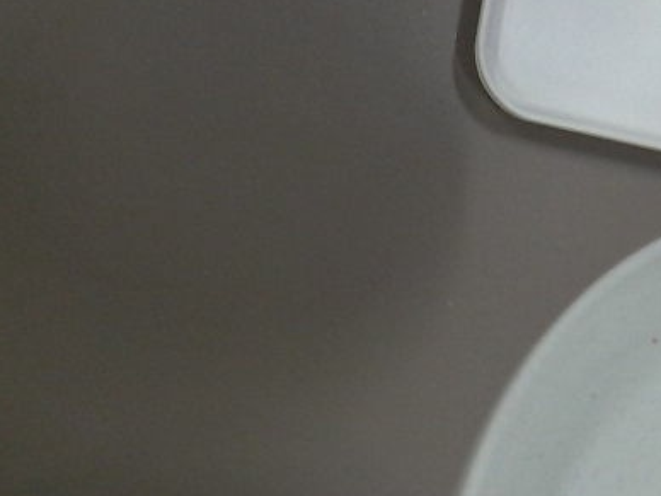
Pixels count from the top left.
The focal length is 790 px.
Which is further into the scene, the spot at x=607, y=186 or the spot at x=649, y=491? spot at x=607, y=186
